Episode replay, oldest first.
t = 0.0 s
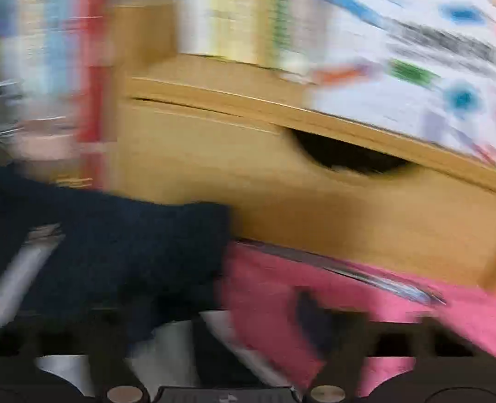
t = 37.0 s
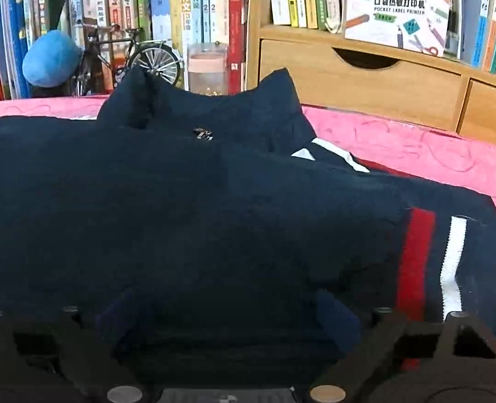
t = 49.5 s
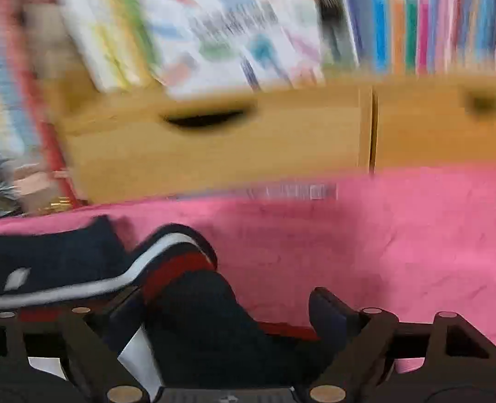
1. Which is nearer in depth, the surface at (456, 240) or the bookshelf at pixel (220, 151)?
surface at (456, 240)
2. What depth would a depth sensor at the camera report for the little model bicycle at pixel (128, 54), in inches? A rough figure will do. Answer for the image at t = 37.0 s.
15
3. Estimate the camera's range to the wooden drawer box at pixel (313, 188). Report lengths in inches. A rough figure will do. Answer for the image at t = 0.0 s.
7
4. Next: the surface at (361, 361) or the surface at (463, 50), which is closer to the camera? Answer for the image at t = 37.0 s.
surface at (361, 361)
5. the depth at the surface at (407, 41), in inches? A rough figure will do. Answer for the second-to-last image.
12
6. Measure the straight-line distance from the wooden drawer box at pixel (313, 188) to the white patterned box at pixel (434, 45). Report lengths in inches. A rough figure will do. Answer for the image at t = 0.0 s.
4
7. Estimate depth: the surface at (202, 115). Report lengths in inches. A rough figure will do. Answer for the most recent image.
9
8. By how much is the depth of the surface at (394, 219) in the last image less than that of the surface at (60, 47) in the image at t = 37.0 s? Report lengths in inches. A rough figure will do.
5
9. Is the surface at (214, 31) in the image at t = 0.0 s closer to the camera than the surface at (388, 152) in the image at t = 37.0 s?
yes
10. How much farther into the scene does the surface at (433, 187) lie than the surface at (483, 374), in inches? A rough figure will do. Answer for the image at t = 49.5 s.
7
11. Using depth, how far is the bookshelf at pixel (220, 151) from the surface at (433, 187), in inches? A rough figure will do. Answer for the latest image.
6
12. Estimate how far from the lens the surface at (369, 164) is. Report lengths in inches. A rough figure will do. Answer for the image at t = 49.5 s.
10
